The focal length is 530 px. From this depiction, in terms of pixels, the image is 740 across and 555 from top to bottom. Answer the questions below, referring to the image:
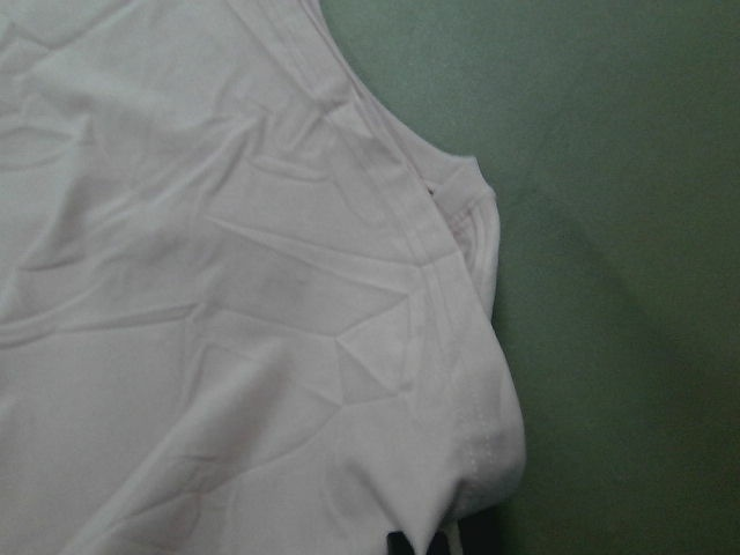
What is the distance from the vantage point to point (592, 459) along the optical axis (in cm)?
23.7

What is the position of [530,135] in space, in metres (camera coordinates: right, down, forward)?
(0.080, -0.070, 0.268)

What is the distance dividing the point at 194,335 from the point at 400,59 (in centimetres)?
18.4

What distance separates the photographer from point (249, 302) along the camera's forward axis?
284 millimetres

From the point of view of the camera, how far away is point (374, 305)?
0.274m

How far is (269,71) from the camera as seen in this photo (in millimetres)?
294

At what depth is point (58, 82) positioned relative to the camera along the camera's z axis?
312mm

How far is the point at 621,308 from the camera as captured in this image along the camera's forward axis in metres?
0.247

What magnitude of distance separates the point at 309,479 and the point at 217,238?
0.133 metres

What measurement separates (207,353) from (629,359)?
8.17 inches

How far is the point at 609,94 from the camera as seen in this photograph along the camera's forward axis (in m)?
0.267

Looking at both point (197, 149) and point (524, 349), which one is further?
point (197, 149)

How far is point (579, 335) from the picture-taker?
24.7 centimetres

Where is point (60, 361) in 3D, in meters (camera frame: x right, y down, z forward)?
(-0.170, 0.047, 0.292)

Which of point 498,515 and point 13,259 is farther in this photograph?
point 13,259

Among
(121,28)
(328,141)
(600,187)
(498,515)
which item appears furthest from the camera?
(121,28)

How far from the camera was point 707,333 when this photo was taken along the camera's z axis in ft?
0.787

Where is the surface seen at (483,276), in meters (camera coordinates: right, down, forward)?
(0.054, 0.001, 0.256)

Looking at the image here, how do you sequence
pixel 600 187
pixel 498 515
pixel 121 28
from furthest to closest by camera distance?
pixel 121 28 > pixel 600 187 > pixel 498 515

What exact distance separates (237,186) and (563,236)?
0.172m

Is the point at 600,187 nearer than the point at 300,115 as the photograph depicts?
Yes

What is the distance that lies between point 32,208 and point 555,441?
30.5 cm

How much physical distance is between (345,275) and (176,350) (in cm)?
9.9
